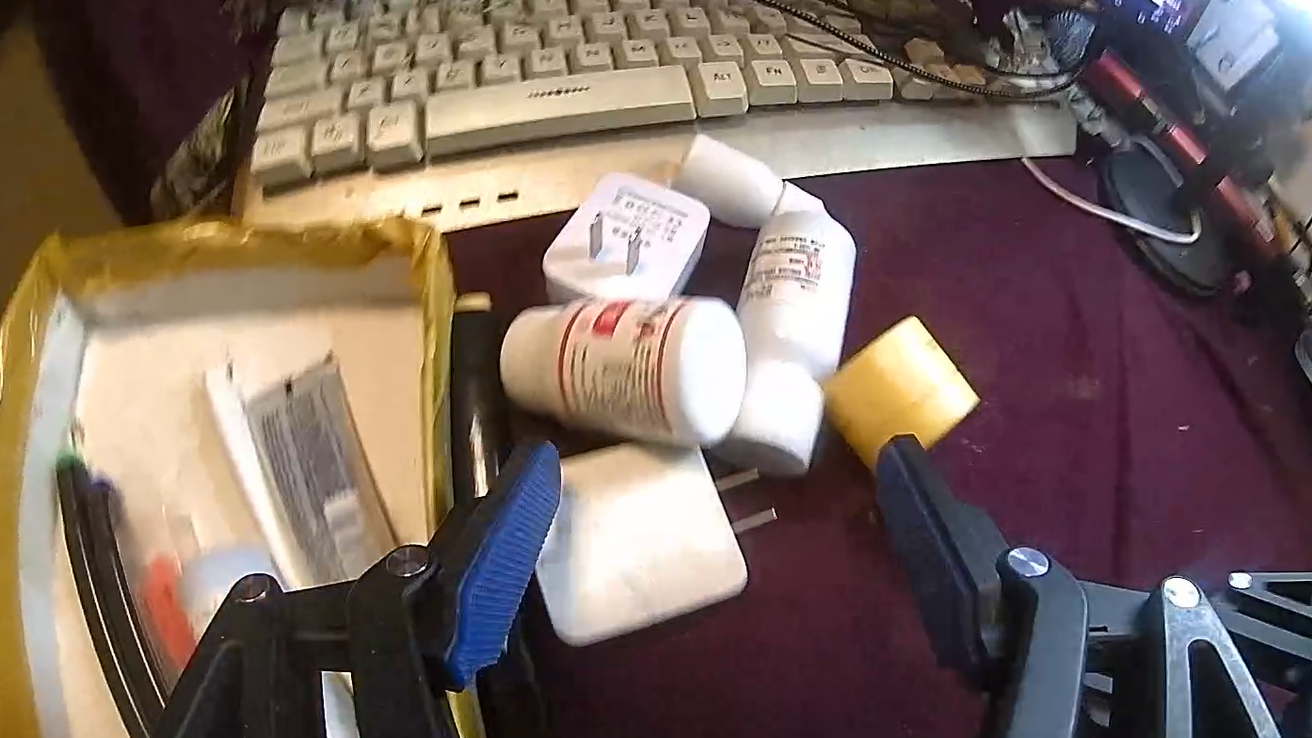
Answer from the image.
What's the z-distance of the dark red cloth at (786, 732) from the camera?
4.9 inches from the camera.
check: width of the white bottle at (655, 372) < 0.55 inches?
no
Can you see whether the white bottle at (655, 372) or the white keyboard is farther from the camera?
The white keyboard is further away.
